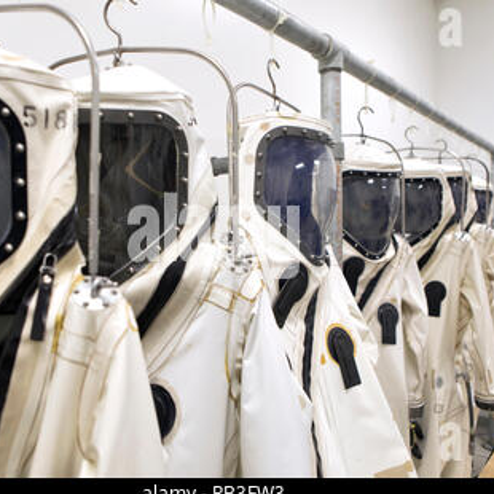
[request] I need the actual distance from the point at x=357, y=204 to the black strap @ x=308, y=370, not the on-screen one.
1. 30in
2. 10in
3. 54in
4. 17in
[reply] 1
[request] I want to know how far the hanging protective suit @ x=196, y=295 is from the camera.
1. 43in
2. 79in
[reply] 1
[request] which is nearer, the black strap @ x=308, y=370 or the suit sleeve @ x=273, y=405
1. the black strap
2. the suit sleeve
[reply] 2
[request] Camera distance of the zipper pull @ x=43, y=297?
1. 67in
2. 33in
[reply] 2
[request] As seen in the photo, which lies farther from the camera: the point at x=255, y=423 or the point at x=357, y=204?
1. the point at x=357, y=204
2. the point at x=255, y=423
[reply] 1
